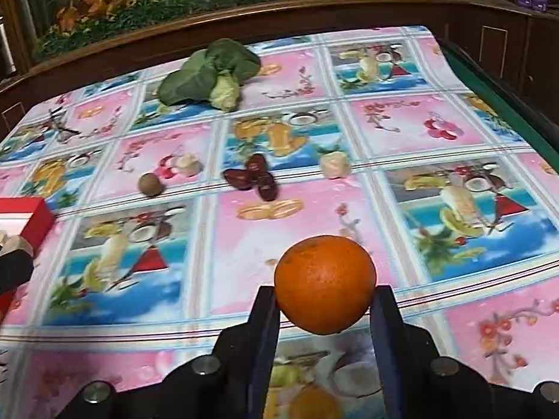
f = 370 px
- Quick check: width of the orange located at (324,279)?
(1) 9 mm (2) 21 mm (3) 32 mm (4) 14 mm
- 3
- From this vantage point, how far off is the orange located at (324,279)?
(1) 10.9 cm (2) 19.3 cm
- 1
